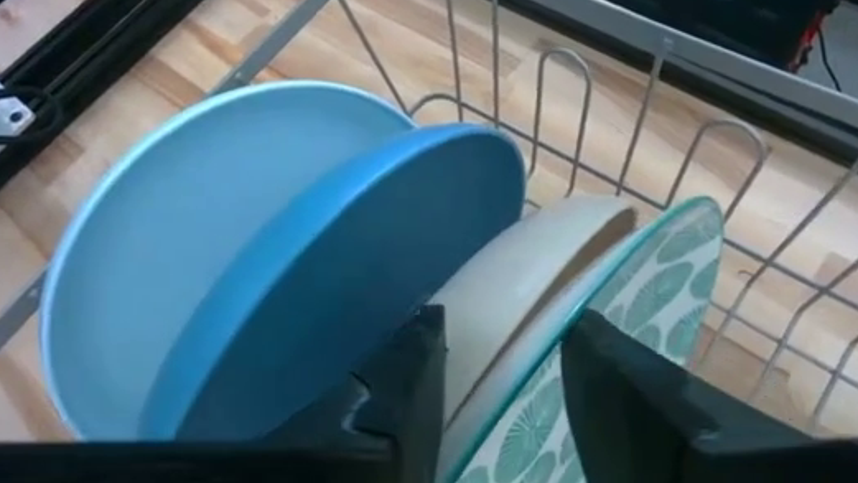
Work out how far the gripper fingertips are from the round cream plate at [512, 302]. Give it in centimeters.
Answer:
1.2 centimeters.
